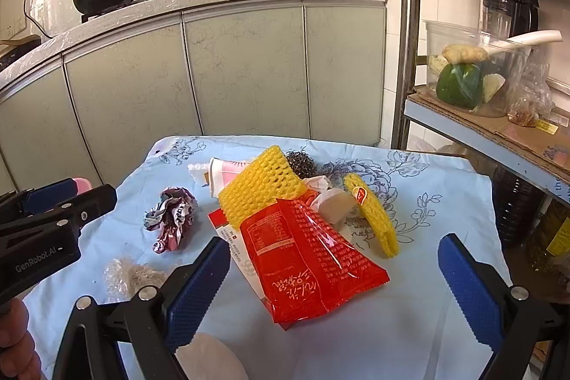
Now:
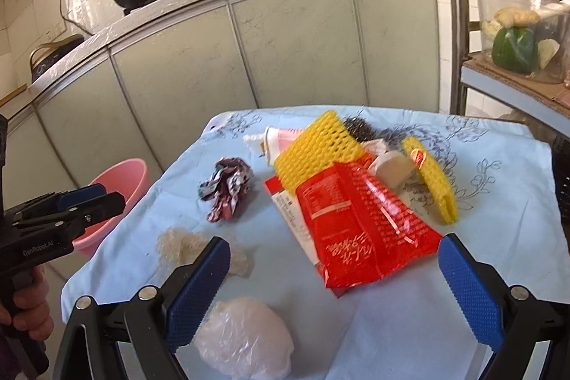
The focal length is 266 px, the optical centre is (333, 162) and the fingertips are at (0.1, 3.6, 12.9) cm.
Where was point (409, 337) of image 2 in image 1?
[358, 366]
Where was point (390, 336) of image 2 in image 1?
[340, 365]
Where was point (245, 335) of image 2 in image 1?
[201, 369]
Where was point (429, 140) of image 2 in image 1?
[370, 175]
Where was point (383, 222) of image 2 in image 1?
[326, 259]
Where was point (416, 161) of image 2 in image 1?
[358, 198]
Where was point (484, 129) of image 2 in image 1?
[425, 164]
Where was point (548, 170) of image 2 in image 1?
[488, 202]
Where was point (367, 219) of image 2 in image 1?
[311, 255]
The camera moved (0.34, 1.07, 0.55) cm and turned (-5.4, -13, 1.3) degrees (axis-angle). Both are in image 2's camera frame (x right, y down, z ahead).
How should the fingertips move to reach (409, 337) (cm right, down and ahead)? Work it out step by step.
Same point in image 1: (358, 366)
Lens distortion: too large to triangulate
Depth ≈ 15.2 cm
Right of the camera ≈ 5.3 cm
Down from the camera ≈ 12.4 cm
From the fingertips = (right, down, depth) - fingertips = (5.3, 12.4, 15.2) - (0.1, 3.6, 12.9) = (5.2, 8.8, 2.3) cm
Is that point where the fingertips would close? no
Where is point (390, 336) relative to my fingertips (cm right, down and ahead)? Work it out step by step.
Same point in image 1: (340, 365)
Lens distortion: too large to triangulate
Depth ≈ 15.6 cm
Right of the camera ≈ 4.0 cm
Down from the camera ≈ 12.3 cm
From the fingertips = (right, down, depth) - fingertips = (4.0, 12.3, 15.6) - (0.1, 3.6, 12.9) = (3.9, 8.7, 2.7) cm
Is that point where the fingertips would close? no
